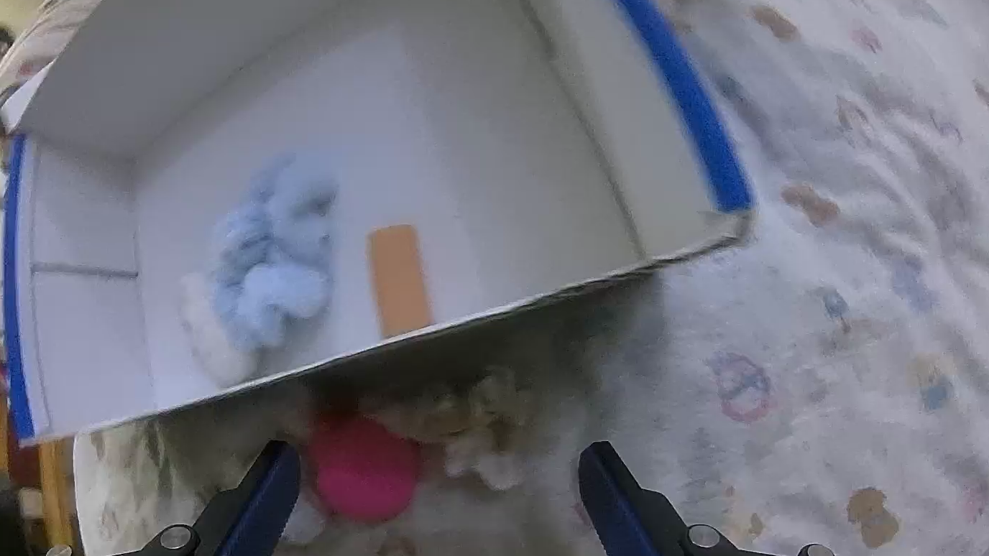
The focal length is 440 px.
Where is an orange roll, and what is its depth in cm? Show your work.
Pixel: (398, 276)
Opposite edges: (388, 226), (408, 332)
Size in pixels = sqrt((408 - 388)^2 + (332 - 226)^2) = 108 px
Physical size ≈ 5.0 cm
Distance = focal length * physical size / size in pixels = 440 * 5.0 / 108 = 20.4 cm
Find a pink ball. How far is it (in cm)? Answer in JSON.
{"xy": [362, 468], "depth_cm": 16.7}
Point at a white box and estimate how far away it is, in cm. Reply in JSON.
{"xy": [317, 71], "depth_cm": 22.4}
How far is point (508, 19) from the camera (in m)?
0.18
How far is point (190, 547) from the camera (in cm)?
6.9
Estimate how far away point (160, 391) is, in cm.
27.4
